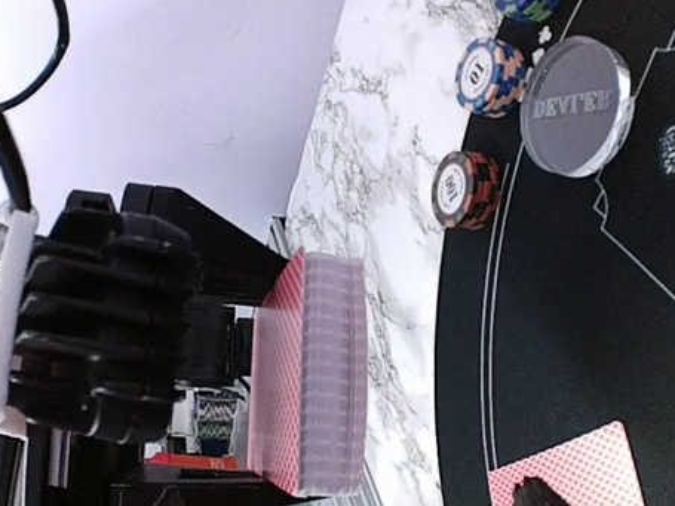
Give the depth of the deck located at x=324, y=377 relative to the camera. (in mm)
~122 mm
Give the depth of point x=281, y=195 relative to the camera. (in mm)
~702 mm
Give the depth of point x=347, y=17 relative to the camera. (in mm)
~493 mm
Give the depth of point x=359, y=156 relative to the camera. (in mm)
~432 mm
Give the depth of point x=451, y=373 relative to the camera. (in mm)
~271 mm
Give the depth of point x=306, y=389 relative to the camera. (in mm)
~120 mm
